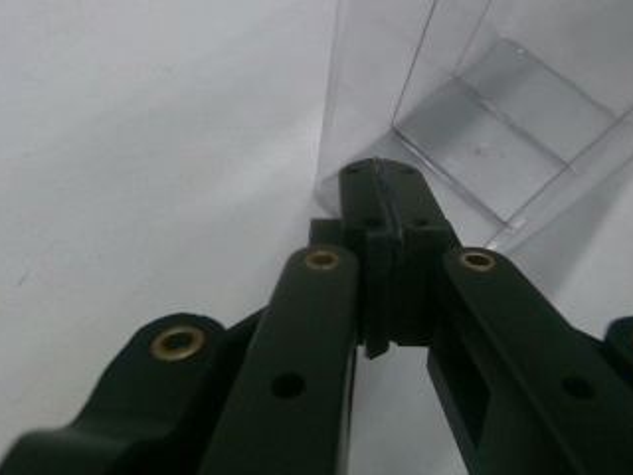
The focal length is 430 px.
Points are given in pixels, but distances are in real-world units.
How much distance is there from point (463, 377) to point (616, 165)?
0.135m

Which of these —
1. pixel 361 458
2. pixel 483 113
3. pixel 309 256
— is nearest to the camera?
pixel 309 256

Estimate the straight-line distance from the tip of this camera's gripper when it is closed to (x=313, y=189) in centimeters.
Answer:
4.2

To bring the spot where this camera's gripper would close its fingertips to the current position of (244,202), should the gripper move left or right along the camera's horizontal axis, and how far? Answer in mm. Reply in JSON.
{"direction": "left", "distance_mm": 35}

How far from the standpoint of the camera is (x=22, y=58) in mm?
159

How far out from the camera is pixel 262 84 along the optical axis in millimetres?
163

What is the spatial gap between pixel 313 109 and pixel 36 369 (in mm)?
117

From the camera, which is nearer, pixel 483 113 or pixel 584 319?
pixel 584 319

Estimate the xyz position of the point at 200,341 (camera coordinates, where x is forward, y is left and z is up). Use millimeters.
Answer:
(66, 17, -16)

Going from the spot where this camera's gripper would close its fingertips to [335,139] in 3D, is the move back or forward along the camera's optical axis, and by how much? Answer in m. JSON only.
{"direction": "forward", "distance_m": 0.037}

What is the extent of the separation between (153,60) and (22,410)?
12.2cm

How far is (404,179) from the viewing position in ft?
0.360

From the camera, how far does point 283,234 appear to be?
13.7 centimetres

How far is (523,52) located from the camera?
18.2 centimetres

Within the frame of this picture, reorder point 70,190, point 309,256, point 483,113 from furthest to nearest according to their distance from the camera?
point 483,113 → point 70,190 → point 309,256

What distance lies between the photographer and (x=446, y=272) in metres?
0.077

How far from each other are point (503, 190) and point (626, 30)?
0.127m

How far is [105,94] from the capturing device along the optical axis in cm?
15.5

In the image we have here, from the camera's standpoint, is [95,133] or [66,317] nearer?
[66,317]

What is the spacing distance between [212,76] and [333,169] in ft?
0.196

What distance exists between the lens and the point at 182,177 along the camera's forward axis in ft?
0.471

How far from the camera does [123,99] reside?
0.155 meters

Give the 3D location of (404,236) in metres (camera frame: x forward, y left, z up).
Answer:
(0.086, -0.018, 0.000)

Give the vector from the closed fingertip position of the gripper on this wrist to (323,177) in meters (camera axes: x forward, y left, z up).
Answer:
(0.038, 0.010, 0.016)

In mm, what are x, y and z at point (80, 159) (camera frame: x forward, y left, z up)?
(143, 76, 25)

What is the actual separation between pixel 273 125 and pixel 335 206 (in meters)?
0.039

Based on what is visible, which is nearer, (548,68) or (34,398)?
(34,398)
